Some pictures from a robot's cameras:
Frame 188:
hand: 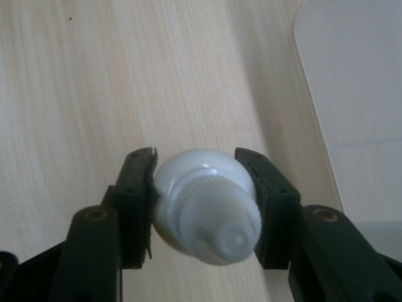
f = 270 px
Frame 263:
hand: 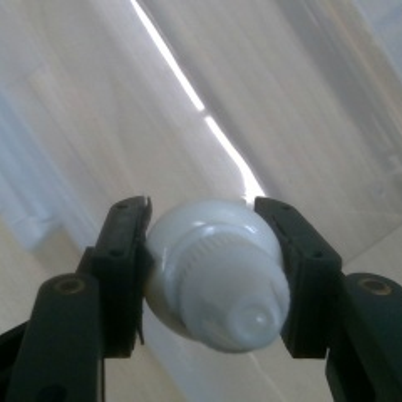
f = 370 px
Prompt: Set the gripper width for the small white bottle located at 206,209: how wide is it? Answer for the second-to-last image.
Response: ~3.0 cm

